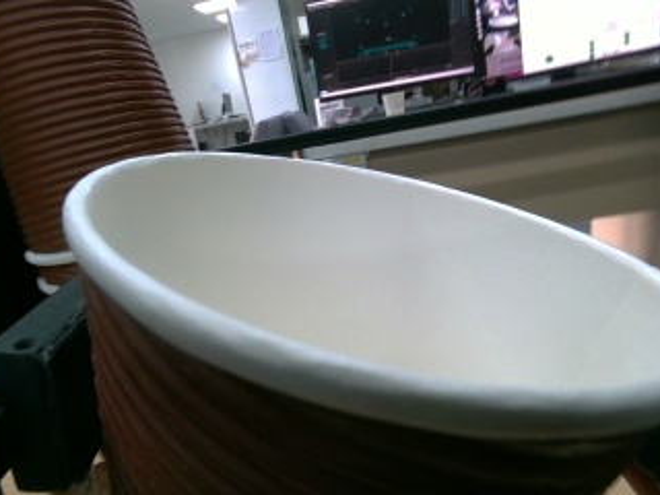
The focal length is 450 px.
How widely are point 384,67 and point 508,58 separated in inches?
18.48

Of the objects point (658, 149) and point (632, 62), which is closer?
point (658, 149)

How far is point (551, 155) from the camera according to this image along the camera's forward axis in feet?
4.825

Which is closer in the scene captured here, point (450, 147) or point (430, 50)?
point (450, 147)

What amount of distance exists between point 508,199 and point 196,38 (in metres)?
2.005

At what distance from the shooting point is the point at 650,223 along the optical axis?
165.5 centimetres

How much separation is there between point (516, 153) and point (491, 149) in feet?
0.267

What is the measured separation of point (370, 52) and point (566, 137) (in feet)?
2.542

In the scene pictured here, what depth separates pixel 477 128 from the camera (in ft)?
4.707

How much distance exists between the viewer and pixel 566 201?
1.517 meters

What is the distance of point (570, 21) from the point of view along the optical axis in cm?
166.4

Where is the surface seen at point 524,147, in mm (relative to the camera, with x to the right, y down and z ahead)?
(625, -322, 1465)

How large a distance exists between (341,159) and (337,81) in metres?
0.468

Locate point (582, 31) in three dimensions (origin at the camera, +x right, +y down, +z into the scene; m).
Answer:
(0.924, -0.790, 1.672)

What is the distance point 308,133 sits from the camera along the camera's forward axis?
1110mm

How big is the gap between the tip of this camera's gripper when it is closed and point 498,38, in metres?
1.903

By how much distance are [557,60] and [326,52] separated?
34.20 inches

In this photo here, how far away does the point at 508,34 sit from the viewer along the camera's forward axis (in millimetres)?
1710

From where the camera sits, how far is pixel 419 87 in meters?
1.766

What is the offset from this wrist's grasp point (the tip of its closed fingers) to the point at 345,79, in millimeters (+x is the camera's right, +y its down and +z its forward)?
(56, -670, 1659)

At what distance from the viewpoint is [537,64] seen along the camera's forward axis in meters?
1.718

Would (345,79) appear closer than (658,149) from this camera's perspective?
No

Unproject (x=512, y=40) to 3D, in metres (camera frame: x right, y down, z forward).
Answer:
(0.688, -0.784, 1.715)
